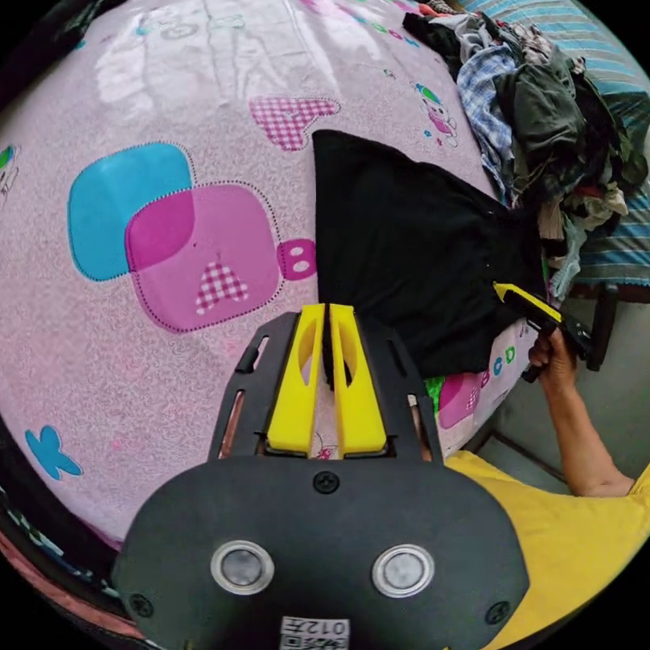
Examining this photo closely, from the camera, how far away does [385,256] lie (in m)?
0.282

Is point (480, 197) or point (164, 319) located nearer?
point (164, 319)

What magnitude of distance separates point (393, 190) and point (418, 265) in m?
0.112

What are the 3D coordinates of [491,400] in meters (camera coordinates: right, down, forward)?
(0.457, 0.212, 0.510)

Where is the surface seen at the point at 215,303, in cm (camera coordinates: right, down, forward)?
(-11.5, -2.1, 22.0)

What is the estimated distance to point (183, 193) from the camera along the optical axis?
187 millimetres

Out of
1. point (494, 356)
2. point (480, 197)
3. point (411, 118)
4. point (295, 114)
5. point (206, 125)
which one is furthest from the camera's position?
point (494, 356)

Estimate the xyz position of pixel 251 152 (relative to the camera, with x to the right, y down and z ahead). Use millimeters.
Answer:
(-84, -197, 206)

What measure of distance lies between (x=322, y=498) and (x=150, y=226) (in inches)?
10.42

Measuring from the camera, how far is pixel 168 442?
210 mm

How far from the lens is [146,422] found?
0.198 metres

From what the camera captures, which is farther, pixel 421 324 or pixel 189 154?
pixel 421 324

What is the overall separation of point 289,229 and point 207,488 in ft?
0.806

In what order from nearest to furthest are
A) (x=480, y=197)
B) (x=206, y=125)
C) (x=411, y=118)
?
1. (x=206, y=125)
2. (x=411, y=118)
3. (x=480, y=197)

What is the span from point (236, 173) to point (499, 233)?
1.767ft

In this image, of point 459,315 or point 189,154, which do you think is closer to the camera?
point 189,154

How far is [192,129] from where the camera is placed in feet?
0.566

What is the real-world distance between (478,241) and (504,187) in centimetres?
28.9

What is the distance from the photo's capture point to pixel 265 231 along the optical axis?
229 millimetres

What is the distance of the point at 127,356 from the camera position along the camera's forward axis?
185mm

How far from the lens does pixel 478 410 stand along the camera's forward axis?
480 millimetres

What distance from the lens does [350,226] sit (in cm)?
25.8

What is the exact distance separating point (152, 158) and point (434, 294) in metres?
0.419
